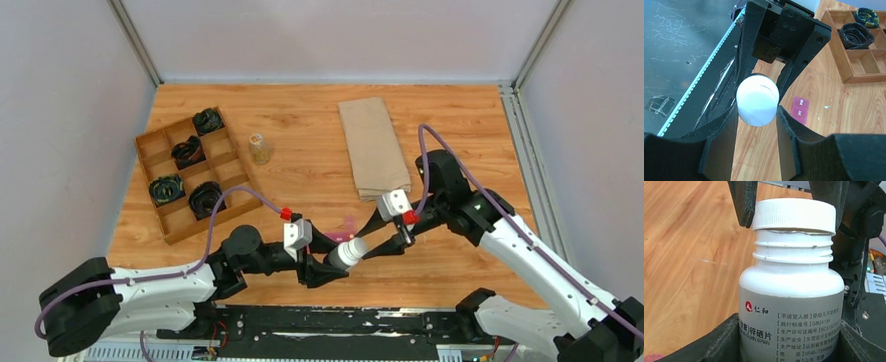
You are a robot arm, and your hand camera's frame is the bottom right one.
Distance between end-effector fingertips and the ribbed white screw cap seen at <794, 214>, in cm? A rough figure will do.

Approximately 7 centimetres.

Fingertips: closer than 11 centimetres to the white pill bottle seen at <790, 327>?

Yes

